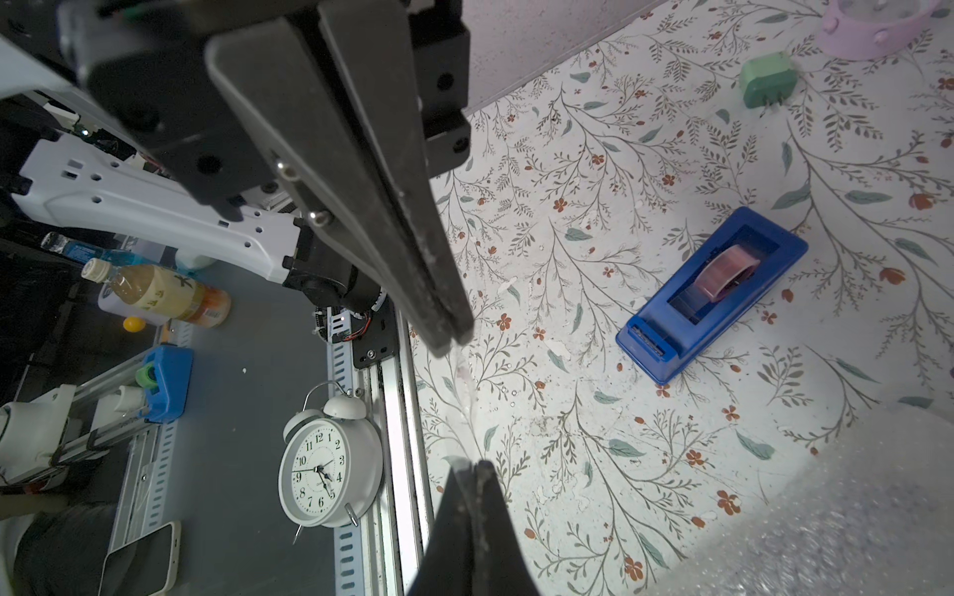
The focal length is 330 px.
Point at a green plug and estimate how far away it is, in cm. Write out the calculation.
Location: (770, 75)
Opposite edges: (762, 56), (774, 102)
Size in pixels = sqrt((774 - 762)^2 + (102 - 56)^2) = 48 px
Actual size: about 5.0 cm
Distance from the camera = focal length * actual size / size in pixels = 330 * 5.0 / 48 = 34.4 cm
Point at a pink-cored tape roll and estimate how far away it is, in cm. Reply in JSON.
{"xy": [733, 265], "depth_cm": 26.8}
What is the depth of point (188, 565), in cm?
46.7
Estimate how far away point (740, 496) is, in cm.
28.0
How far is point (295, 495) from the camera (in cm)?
38.5
